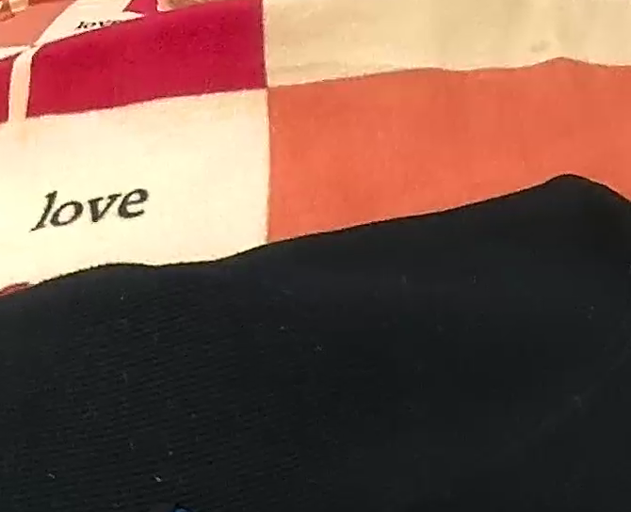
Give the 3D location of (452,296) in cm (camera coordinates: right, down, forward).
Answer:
(3.3, 1.0, 13.8)

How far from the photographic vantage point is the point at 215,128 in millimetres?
245

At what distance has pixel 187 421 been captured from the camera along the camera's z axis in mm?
120

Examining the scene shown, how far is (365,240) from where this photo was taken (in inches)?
6.59

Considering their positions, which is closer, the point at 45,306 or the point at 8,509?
the point at 8,509

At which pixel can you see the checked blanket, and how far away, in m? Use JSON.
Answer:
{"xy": [475, 128], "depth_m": 0.225}

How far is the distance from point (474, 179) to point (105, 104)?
0.17 meters

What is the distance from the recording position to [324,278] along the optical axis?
15.1cm

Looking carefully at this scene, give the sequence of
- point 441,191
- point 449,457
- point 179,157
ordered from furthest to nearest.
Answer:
1. point 179,157
2. point 441,191
3. point 449,457

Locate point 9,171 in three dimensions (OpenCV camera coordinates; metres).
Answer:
(-0.147, -0.044, 0.247)

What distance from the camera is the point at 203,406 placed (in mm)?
122

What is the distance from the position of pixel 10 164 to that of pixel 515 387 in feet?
0.80

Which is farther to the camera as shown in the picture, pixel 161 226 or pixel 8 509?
pixel 161 226

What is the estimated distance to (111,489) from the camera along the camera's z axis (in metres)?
0.11

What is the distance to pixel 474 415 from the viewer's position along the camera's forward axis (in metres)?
0.11

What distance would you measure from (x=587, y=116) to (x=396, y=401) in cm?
17.0

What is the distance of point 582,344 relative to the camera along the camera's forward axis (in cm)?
12.1

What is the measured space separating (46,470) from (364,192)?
0.14m
